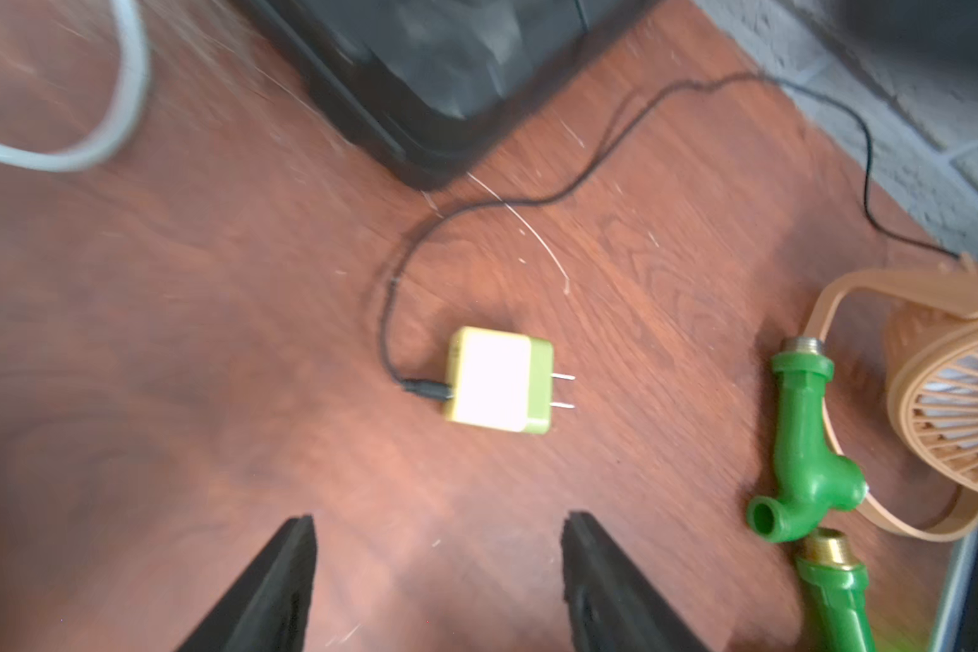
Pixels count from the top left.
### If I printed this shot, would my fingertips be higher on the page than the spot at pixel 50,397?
No.

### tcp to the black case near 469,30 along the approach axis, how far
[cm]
12.8 cm.

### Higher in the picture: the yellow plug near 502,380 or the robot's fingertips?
The yellow plug near 502,380.

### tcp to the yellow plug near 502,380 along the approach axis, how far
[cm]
9.6 cm.

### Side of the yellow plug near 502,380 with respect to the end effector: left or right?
Right.

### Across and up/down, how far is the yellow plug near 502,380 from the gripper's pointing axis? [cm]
Right: 2.7 cm; down: 4.3 cm.

